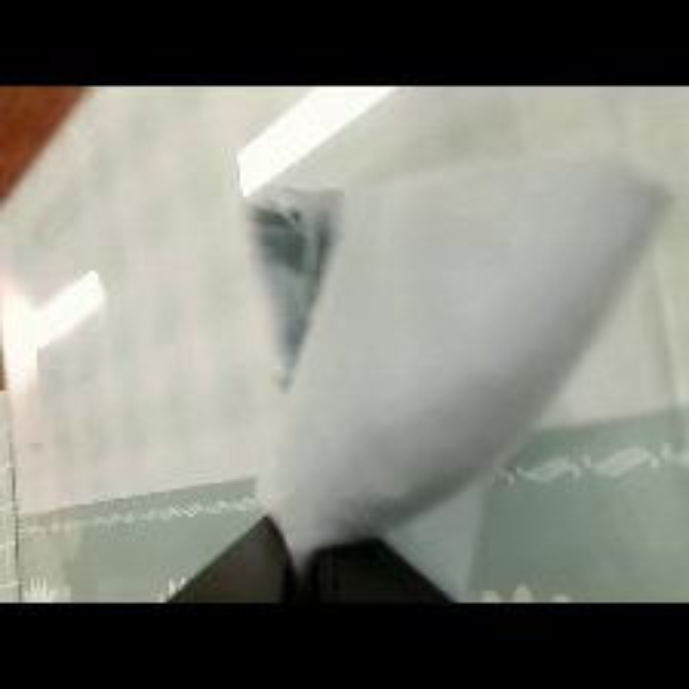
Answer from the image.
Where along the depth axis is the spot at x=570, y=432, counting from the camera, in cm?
32.0 cm
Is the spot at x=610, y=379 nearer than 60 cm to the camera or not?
yes
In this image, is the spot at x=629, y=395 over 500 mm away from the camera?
no
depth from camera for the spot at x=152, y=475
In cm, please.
61.8 cm
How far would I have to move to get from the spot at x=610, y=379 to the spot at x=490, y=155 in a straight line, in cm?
12.4 cm
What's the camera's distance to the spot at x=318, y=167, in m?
0.443 m
